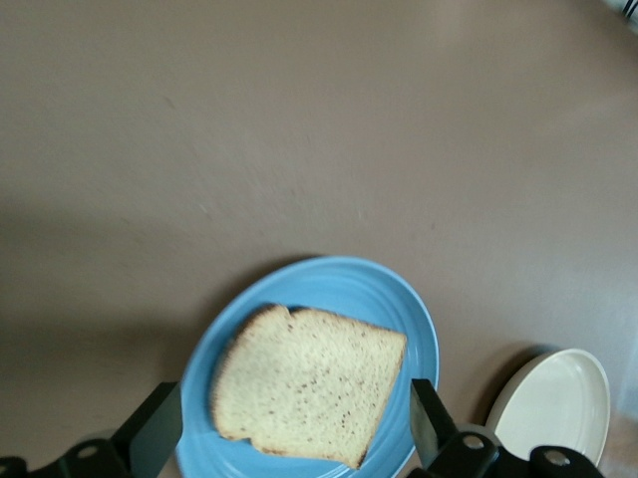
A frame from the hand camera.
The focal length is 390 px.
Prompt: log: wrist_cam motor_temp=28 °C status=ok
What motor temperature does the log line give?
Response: The log line gives a motor temperature of 28 °C.

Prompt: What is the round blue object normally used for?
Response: It is normally used for serving or holding food.

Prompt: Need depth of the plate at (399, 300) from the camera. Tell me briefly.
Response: From where the picture was taken, the plate at (399, 300) is about 11.8 inches away.

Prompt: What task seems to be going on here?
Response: Preparing food, perhaps a sandwich

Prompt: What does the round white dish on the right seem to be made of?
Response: It seems to be made of glazed ceramic.

